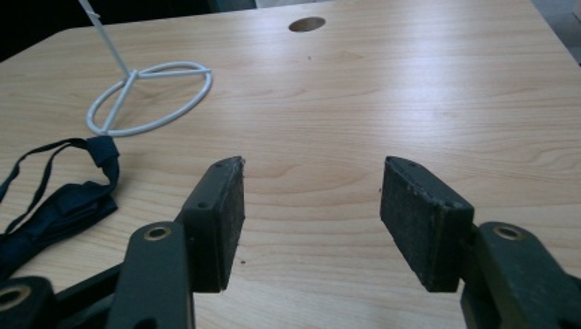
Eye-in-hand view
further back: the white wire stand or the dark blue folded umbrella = the white wire stand
